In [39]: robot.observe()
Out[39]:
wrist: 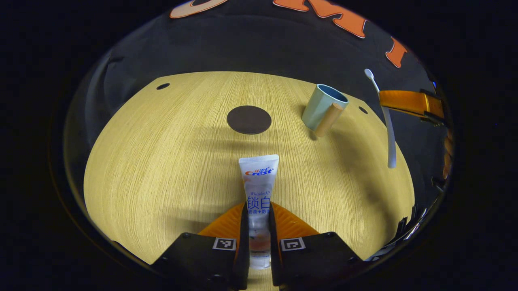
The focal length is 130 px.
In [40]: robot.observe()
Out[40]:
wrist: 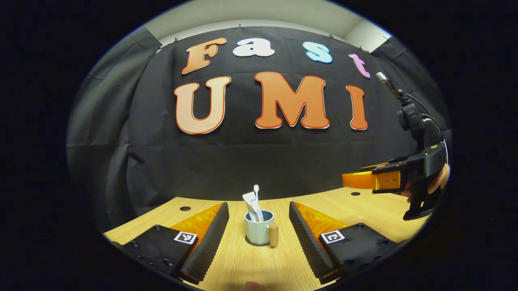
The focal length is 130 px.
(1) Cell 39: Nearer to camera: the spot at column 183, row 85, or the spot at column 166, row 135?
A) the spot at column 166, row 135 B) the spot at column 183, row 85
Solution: A
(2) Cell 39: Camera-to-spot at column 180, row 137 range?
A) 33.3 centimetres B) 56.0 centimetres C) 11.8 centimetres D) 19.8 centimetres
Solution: D
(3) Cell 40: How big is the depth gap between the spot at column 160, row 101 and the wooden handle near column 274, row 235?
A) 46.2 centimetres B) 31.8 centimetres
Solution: B
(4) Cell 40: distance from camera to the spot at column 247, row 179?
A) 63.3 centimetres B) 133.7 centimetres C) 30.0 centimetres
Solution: A
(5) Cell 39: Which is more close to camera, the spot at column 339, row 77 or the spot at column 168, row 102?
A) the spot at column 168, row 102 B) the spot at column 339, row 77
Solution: A
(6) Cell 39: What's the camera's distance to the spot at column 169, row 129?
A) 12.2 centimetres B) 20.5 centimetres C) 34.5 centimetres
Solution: B
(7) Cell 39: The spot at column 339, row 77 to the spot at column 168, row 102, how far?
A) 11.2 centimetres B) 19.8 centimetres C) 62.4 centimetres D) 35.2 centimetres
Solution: C
